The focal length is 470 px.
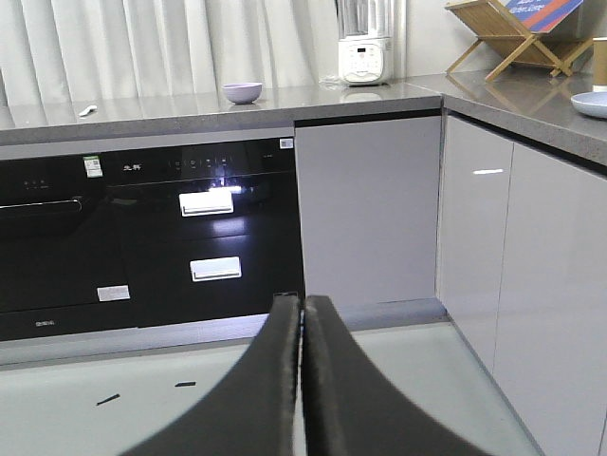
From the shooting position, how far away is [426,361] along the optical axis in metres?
1.538

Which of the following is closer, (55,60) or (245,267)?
(245,267)

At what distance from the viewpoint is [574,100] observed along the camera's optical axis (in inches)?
39.15

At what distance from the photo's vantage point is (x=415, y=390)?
4.644 ft

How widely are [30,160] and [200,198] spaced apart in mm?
502

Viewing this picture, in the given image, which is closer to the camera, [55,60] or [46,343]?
[46,343]

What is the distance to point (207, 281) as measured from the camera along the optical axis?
5.294ft

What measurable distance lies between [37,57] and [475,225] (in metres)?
1.758

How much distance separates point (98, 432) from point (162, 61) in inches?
54.56

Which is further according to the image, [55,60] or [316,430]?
[55,60]

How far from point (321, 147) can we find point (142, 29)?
973mm

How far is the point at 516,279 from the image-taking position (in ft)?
3.591

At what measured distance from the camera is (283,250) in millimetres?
1592

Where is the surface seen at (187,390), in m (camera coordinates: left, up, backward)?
(0.365, -0.555, -1.502)

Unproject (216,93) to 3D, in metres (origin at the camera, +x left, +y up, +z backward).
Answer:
(0.344, 0.484, -1.888)

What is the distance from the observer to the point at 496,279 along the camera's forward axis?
47.11 inches

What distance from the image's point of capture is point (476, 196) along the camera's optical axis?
1.269 m

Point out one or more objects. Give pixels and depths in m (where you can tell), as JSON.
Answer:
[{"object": "white appliance", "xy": [365, 59], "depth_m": 1.728}, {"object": "wooden rack", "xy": [507, 33], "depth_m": 1.608}, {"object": "cup", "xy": [599, 65]}, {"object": "plate", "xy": [590, 103], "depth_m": 1.001}, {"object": "spoon", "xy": [87, 110], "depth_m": 1.590}, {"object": "bowl", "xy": [244, 91], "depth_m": 1.500}]
